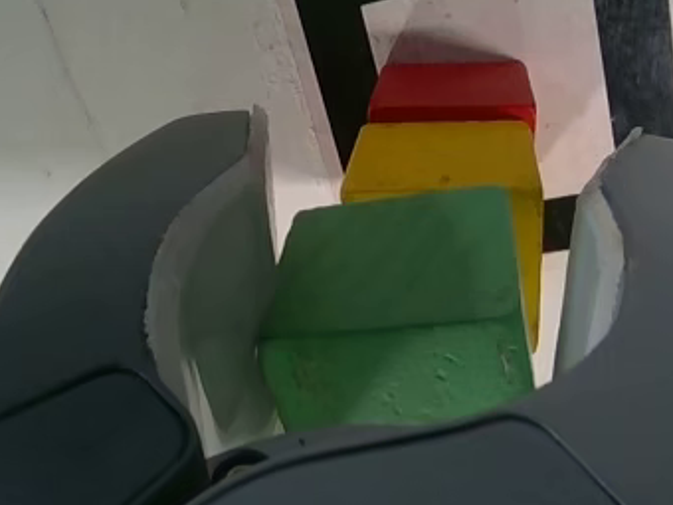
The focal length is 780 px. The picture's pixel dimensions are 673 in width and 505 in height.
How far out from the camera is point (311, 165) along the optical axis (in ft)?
0.805

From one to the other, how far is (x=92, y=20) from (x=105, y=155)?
4.6 centimetres

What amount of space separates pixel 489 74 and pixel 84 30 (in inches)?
4.93

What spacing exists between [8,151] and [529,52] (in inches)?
6.87

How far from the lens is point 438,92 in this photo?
0.653 ft

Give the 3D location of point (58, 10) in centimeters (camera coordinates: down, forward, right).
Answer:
(-7.6, 23.2, -8.7)

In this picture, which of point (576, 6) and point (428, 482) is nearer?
point (428, 482)

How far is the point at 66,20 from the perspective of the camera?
0.765 feet

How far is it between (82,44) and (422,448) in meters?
0.211

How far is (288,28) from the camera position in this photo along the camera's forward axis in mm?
225

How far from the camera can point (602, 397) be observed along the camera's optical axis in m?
0.067

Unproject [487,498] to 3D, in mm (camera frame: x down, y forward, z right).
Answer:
(18, 59, 11)

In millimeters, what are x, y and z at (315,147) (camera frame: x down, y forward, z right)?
(-33, 242, -7)

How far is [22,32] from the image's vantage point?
237mm

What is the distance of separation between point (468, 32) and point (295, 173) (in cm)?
6.9

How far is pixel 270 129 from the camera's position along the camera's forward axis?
0.792 ft

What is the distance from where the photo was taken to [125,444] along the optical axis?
0.067 m

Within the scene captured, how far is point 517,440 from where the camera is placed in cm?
6.3

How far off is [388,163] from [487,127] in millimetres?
27
